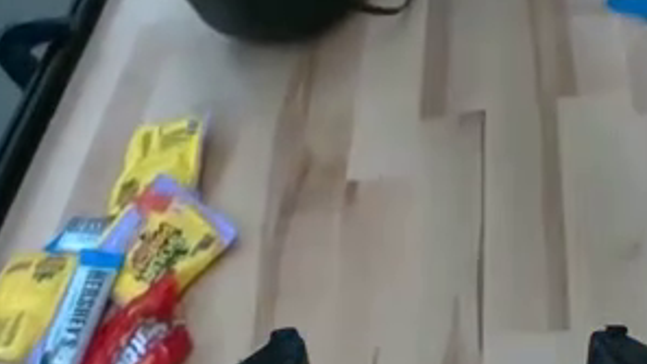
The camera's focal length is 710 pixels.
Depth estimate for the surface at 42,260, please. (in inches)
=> The depth is 19.2 in.
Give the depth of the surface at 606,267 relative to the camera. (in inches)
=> It's roughly 13.5 in from the lens.
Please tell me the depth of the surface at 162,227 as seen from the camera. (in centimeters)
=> The surface at 162,227 sits about 45.4 cm away.
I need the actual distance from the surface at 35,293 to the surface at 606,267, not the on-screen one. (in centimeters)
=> Roughly 35.3 cm.
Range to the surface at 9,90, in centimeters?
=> That's 236.1 cm.
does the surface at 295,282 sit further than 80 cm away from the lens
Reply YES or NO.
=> NO
